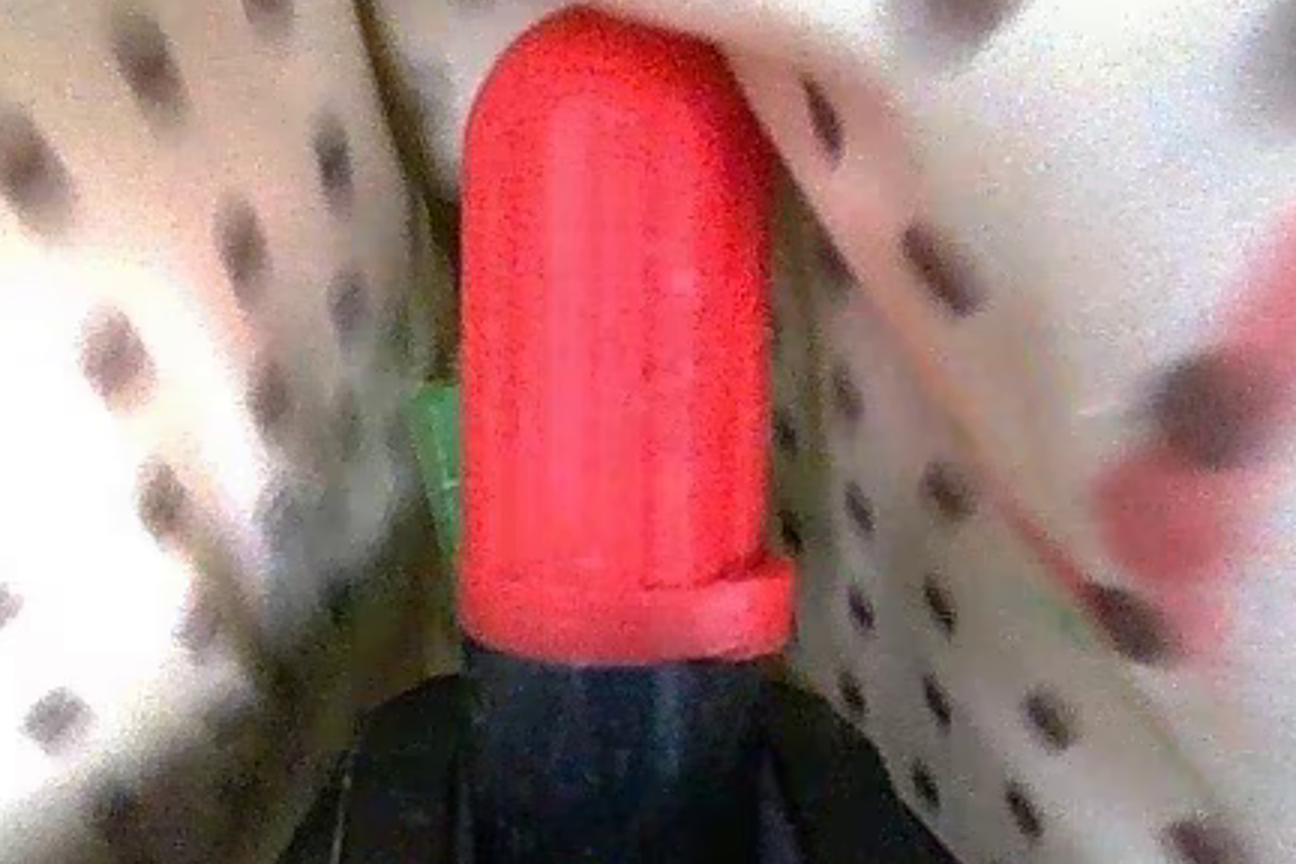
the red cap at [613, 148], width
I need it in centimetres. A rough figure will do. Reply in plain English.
In reality, the red cap at [613, 148] is 2 cm wide.
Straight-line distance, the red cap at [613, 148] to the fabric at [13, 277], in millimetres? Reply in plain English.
distance from the red cap at [613, 148] to the fabric at [13, 277] is roughly 35 mm
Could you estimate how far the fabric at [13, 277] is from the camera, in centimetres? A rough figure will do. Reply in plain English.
The distance from the camera to the fabric at [13, 277] is 7 cm.
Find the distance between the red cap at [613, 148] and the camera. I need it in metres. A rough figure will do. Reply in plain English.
From the viewpoint of this photo, the red cap at [613, 148] is 0.07 m away.
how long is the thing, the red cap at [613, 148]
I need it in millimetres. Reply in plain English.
The estimated length of the red cap at [613, 148] is 36 mm.
